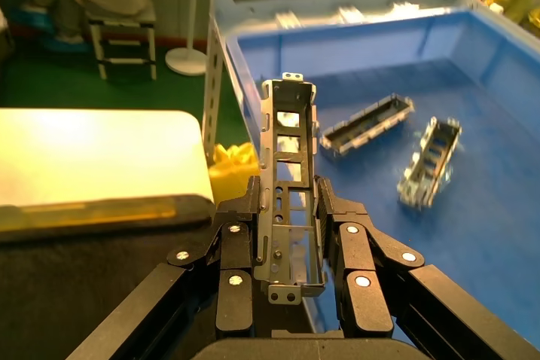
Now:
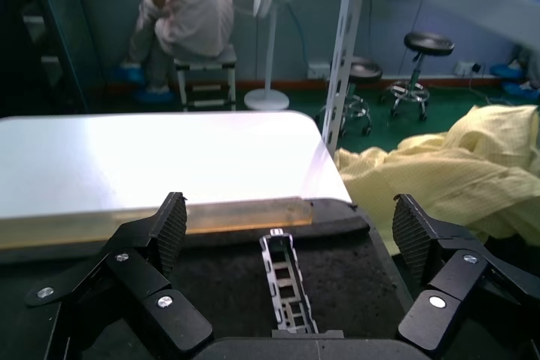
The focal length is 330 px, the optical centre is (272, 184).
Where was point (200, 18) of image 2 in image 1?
out of view
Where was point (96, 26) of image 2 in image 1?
out of view
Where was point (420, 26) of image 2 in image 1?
out of view
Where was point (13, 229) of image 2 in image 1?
out of view
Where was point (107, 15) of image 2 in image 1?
out of view
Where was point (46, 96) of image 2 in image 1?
out of view
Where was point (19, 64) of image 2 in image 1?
out of view
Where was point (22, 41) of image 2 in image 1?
out of view
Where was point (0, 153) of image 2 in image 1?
out of view
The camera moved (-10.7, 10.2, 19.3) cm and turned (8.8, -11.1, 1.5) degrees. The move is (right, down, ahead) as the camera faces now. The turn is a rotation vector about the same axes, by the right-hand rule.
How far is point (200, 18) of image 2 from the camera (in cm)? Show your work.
Match in image 1: out of view, so can't triangulate
Depth ≈ 177.3 cm
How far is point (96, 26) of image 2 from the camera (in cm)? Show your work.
Match in image 1: out of view, so can't triangulate
Depth ≈ 210.8 cm
